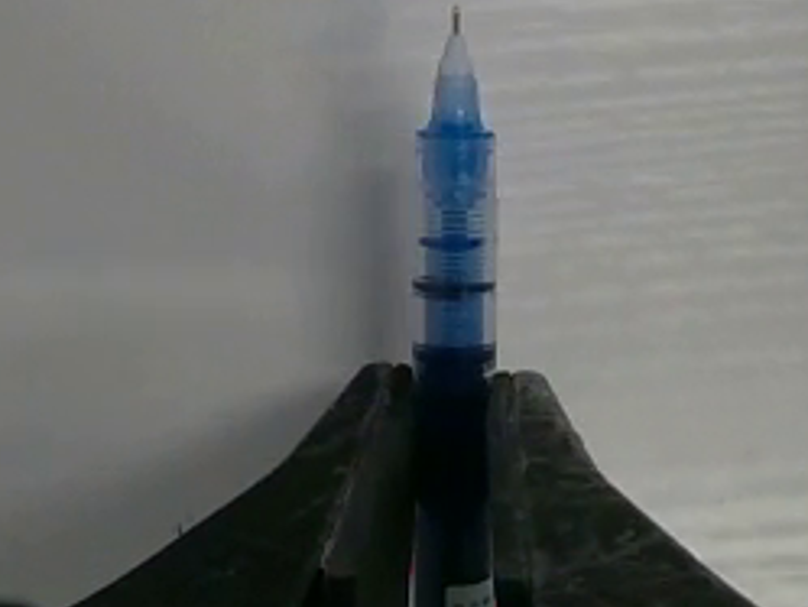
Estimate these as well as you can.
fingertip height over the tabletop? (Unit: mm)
22 mm

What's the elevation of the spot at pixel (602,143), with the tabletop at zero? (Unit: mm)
0 mm

